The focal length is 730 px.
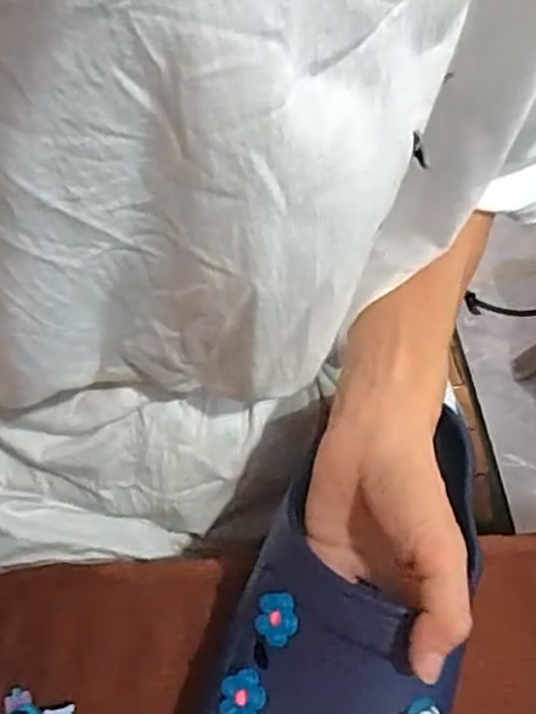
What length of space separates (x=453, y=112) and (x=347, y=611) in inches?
8.85

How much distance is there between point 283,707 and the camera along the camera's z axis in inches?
13.13

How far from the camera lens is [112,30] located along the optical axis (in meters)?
0.193

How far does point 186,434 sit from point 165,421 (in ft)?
0.048

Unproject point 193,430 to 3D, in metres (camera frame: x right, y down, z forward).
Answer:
(-0.046, 0.045, 0.445)

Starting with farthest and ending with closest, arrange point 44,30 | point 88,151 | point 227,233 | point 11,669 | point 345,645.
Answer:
point 11,669
point 345,645
point 227,233
point 88,151
point 44,30

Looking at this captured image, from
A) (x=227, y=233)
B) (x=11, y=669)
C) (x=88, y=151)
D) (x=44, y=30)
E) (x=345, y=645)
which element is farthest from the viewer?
(x=11, y=669)

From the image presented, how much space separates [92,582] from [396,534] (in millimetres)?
212

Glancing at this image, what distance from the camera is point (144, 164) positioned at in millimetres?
240

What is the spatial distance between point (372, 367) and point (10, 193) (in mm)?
193

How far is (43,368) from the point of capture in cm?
32.8

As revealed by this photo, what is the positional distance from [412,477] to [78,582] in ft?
0.748

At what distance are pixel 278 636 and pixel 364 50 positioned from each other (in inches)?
9.97

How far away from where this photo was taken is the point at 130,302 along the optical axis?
1.071ft

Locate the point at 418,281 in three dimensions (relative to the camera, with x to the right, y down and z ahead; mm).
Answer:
(75, -38, 366)

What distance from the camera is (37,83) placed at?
203 millimetres

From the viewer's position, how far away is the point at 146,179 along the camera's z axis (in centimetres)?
24.7

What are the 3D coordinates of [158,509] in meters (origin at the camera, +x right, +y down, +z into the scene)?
(-0.072, 0.101, 0.477)

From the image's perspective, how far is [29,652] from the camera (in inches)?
16.10

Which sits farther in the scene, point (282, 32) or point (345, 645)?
point (345, 645)

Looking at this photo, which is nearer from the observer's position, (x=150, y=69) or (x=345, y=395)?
(x=150, y=69)

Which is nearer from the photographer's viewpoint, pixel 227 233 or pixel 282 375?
pixel 227 233

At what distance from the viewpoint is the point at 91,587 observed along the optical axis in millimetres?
434
